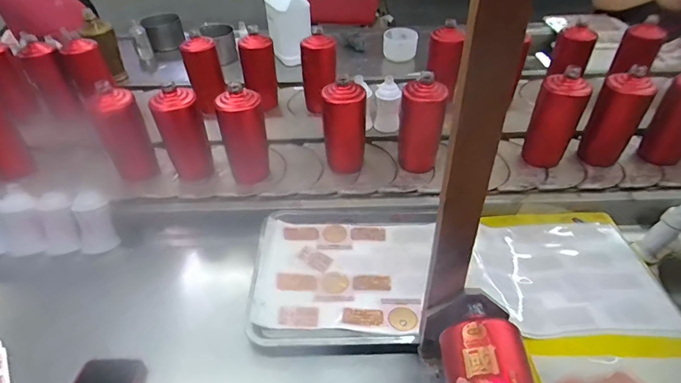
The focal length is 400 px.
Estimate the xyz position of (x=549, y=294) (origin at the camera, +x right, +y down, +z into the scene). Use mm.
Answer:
(319, 156, 608)

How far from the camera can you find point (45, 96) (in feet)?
3.363

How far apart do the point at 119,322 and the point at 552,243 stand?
2.353ft

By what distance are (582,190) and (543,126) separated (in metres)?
0.147

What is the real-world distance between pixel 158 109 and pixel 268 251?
331 millimetres

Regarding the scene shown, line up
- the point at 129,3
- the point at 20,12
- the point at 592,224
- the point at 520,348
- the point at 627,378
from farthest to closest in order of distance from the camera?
the point at 129,3 → the point at 20,12 → the point at 592,224 → the point at 520,348 → the point at 627,378

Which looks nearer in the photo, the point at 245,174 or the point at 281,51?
the point at 245,174

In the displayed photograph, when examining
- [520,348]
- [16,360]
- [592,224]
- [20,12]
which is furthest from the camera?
[20,12]

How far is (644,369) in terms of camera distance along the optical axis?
0.530 metres

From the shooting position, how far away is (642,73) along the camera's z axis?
2.392ft

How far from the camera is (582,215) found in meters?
0.740

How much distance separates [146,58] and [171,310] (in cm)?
105.9

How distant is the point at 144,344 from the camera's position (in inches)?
23.21

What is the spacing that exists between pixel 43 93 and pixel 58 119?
0.229ft

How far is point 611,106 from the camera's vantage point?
778 millimetres

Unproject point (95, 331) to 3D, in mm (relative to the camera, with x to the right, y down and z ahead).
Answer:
(-364, 208, 593)

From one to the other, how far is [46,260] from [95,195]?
14.0cm

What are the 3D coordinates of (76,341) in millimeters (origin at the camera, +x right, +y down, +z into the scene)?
(-378, 215, 573)

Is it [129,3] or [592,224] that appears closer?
[592,224]

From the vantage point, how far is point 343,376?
518mm

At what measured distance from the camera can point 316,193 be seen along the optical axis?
779 mm

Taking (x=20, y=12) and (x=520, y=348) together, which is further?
(x=20, y=12)

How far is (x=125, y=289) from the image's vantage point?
666 mm
